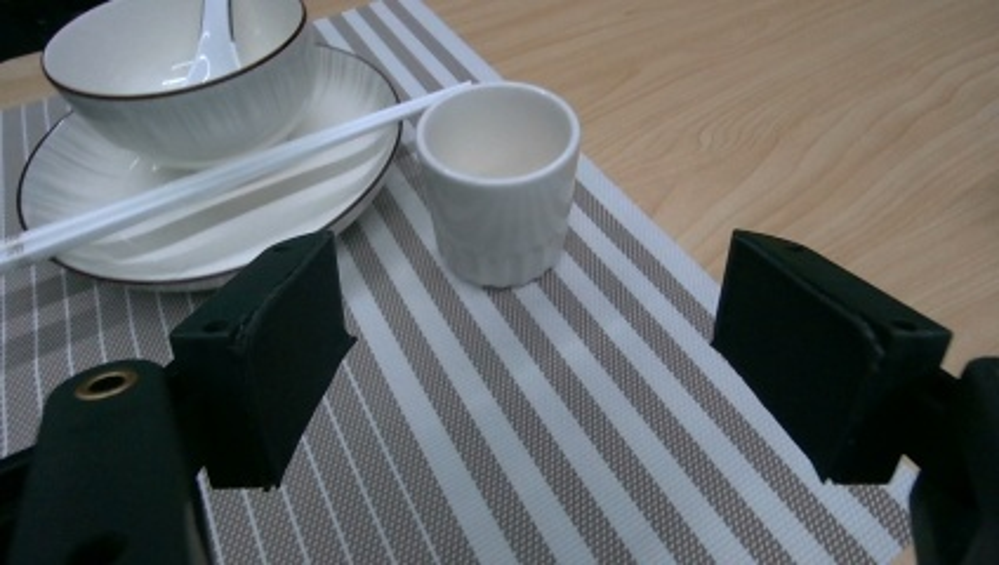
The object referred to as the small white cup at pixel column 498, row 135 is roughly 86 millimetres long.
The span of the small white cup at pixel column 498, row 135 from edge to edge is 56 millimetres.
The estimated depth of the placemat at pixel column 543, row 431 from the camera is 198 millimetres.
The depth of the small white cup at pixel column 498, row 135 is 228 millimetres.
